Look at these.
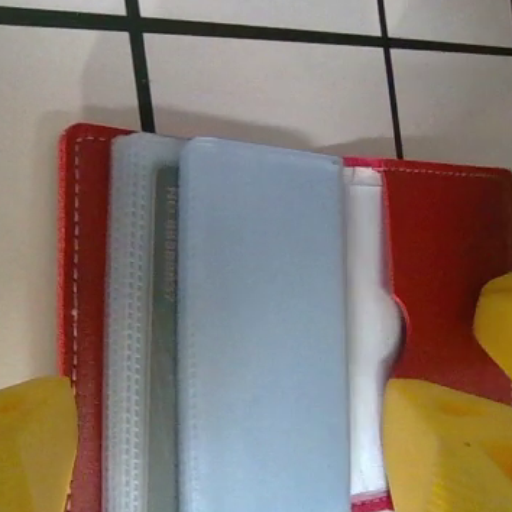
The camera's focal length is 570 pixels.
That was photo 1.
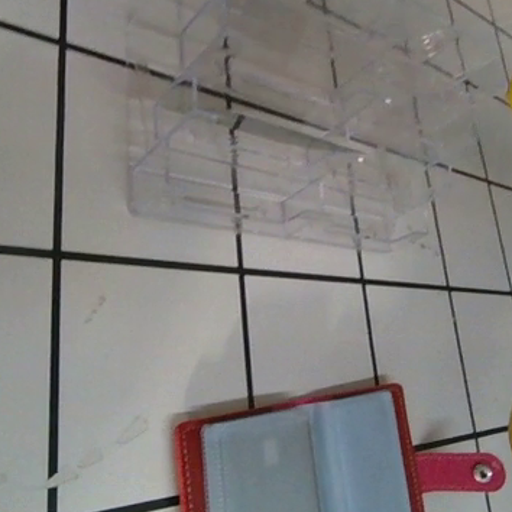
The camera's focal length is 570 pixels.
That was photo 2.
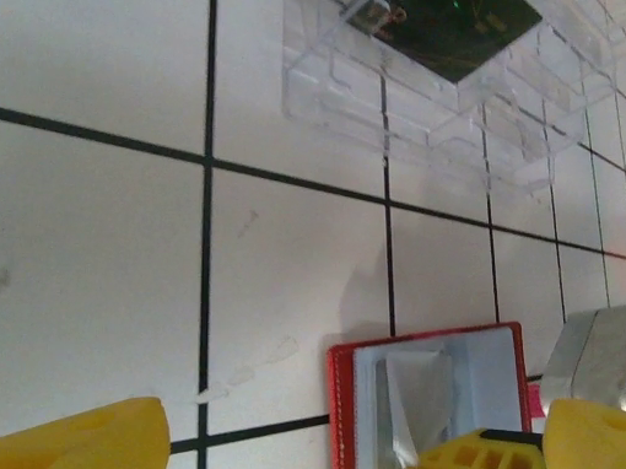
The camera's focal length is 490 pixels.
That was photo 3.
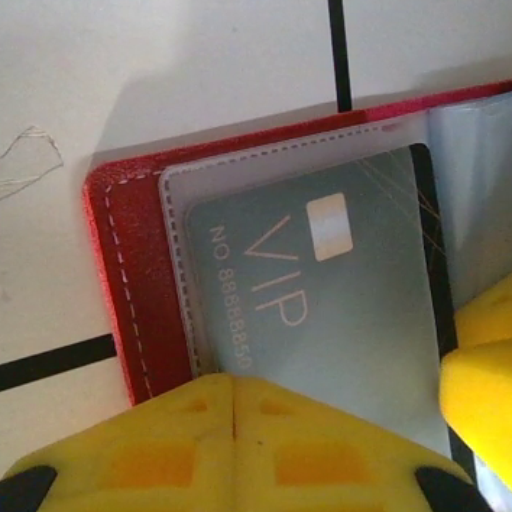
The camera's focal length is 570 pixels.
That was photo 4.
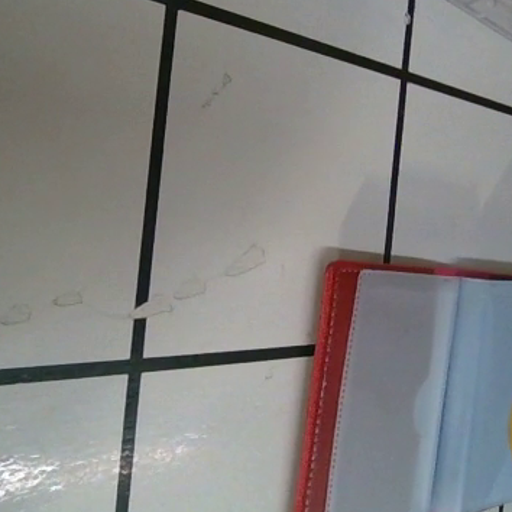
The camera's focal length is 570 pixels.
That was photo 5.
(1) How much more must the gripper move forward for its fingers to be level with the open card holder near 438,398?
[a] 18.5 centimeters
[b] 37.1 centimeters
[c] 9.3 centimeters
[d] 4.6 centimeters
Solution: [c] 9.3 centimeters
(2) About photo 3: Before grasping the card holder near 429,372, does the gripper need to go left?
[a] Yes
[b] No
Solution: [b] No
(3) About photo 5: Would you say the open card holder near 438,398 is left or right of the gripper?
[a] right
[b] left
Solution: [a] right
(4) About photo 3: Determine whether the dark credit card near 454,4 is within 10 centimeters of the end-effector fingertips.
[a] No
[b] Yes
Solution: [a] No
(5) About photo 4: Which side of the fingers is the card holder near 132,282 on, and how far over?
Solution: 1.5 centimeters to the left
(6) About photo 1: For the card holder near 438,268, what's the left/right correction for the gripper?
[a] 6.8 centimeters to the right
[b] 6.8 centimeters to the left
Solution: [a] 6.8 centimeters to the right
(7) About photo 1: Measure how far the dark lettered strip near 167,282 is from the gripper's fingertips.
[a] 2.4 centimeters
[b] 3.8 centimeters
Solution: [b] 3.8 centimeters
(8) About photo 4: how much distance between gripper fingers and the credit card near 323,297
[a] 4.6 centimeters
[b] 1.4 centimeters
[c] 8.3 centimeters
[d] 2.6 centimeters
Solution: [d] 2.6 centimeters
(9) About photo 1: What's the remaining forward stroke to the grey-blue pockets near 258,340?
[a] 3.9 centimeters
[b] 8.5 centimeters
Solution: [a] 3.9 centimeters
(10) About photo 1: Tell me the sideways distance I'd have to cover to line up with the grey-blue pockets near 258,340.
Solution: 0.8 centimeters to the right
